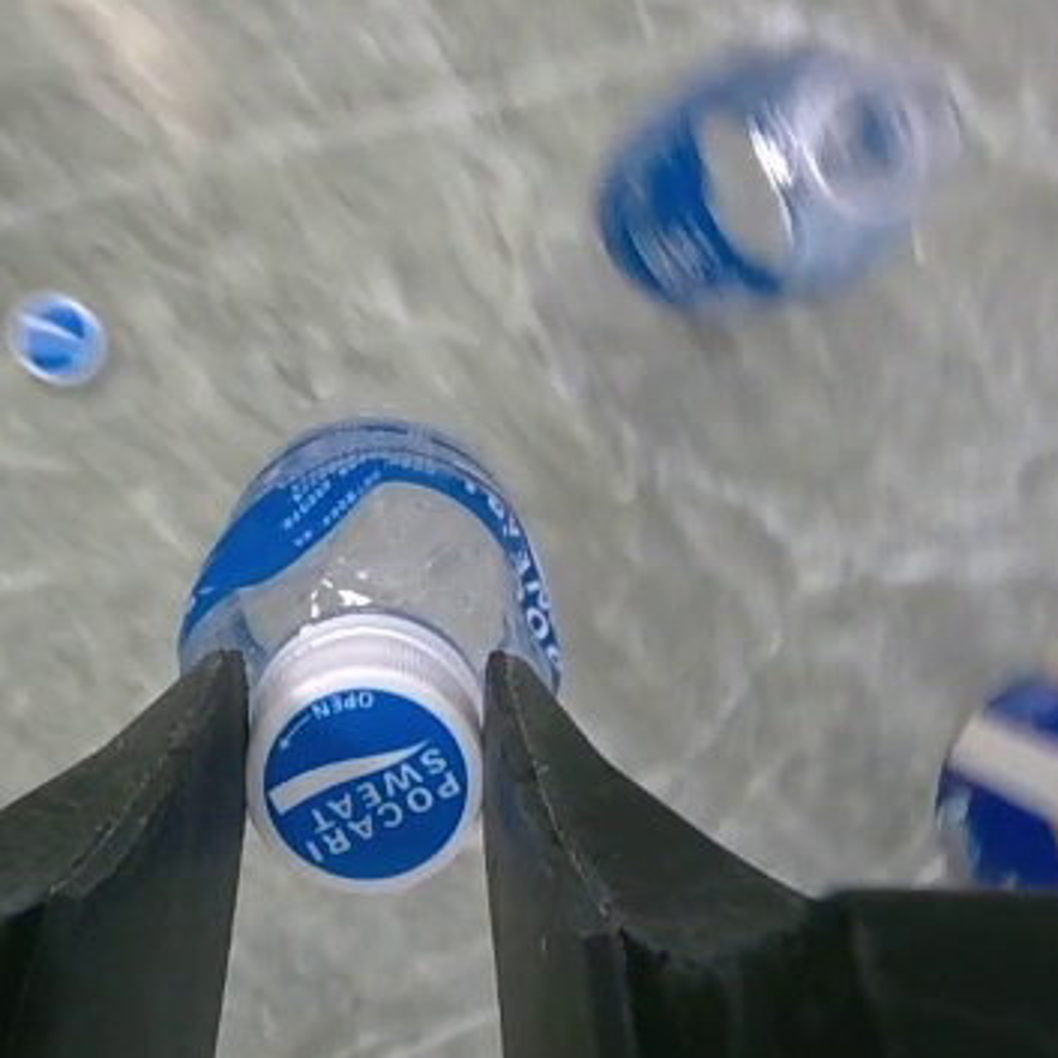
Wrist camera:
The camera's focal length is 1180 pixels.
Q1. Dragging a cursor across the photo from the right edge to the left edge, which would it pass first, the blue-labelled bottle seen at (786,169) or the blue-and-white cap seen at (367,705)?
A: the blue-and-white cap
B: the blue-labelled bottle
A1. B: the blue-labelled bottle

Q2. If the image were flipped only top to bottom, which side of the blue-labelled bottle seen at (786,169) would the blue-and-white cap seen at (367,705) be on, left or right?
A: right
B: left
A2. B: left

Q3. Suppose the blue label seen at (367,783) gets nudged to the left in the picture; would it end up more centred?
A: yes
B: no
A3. B: no

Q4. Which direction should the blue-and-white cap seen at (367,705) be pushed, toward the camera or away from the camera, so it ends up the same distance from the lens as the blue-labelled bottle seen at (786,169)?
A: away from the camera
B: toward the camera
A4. A: away from the camera

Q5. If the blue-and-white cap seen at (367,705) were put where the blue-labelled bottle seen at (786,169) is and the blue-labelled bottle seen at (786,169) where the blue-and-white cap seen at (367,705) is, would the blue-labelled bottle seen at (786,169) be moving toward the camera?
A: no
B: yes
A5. B: yes

